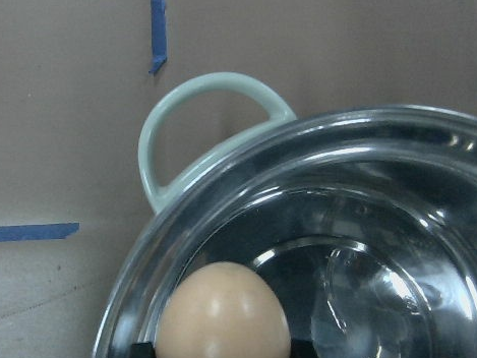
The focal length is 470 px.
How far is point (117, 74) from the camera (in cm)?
31.3
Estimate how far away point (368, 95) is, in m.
0.31
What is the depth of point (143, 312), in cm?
18.4
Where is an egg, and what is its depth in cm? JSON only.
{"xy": [223, 333], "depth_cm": 14.5}
